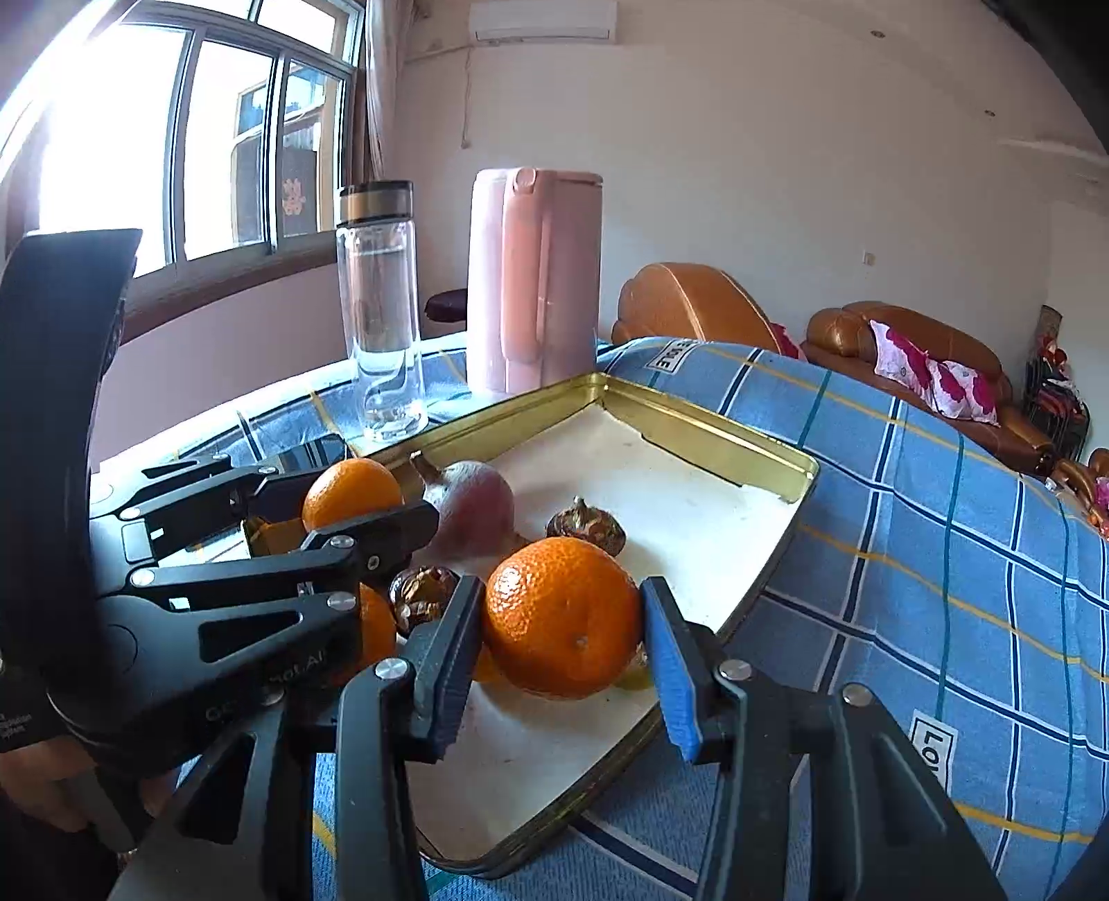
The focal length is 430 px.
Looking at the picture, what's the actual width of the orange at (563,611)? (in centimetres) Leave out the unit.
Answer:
4.1
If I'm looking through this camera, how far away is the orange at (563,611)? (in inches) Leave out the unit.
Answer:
3.9
